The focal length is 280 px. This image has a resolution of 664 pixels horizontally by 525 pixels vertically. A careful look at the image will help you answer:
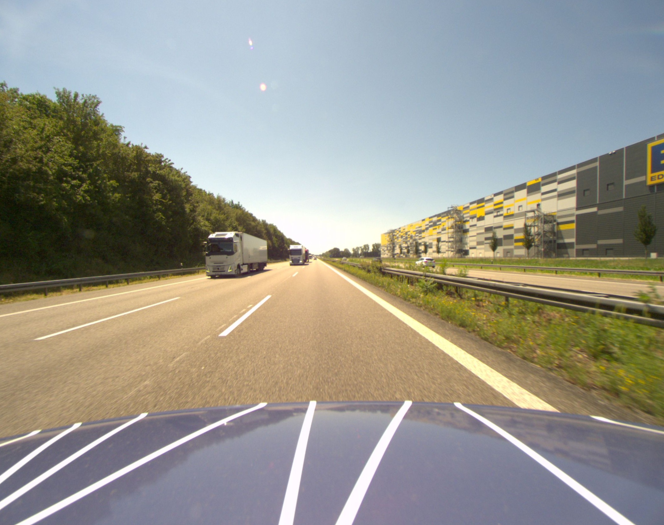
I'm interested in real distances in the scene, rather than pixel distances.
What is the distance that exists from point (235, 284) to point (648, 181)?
9684cm

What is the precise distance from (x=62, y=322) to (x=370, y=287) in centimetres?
1176

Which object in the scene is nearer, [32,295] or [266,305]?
[266,305]

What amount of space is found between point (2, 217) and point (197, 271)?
64.0 feet

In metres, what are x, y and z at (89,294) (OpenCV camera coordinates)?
(-12.82, 1.69, 13.98)

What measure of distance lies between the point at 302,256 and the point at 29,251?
4034 centimetres

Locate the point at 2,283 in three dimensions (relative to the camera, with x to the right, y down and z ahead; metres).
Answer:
(-16.05, 1.02, 12.61)

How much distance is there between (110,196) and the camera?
71.3 feet

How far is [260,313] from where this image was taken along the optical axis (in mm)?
8357

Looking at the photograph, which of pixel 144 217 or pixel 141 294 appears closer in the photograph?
pixel 141 294

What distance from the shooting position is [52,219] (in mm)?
17724

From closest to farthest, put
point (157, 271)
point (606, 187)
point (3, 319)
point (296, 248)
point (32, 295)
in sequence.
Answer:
point (3, 319) < point (32, 295) < point (157, 271) < point (296, 248) < point (606, 187)

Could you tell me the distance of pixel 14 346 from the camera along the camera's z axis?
210 inches

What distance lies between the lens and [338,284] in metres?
16.2

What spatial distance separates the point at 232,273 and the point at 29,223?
13.0 m

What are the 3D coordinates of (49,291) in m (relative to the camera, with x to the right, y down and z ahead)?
(-15.83, 1.64, 14.65)

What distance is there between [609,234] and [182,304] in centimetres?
10439

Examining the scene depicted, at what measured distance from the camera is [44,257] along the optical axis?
55.5 ft

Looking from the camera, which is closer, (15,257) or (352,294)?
(352,294)

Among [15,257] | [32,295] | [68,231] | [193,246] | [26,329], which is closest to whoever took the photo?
[26,329]

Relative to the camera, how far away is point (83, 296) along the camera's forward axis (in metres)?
13.3

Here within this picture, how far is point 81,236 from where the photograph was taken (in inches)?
765

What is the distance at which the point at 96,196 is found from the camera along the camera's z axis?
2010 centimetres
